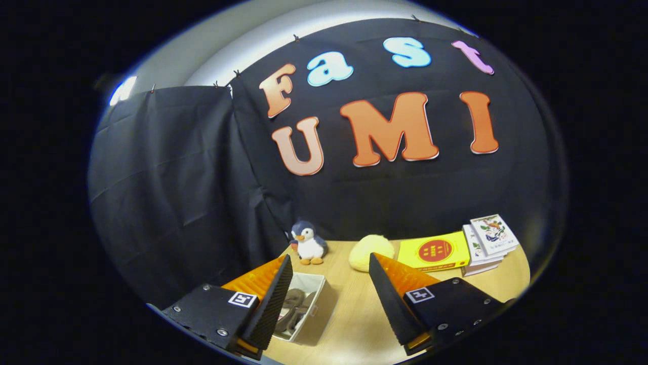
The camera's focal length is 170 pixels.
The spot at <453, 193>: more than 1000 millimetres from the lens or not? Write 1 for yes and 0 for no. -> 0
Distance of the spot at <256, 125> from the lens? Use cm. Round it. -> 91 centimetres, roughly.
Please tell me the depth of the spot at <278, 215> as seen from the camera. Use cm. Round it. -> About 108 centimetres from the camera.
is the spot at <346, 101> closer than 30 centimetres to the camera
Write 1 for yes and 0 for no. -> 0
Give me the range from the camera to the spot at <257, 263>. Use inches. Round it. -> The spot at <257, 263> sits about 37 inches away.
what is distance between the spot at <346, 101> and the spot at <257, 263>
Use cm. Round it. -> That's roughly 120 centimetres.
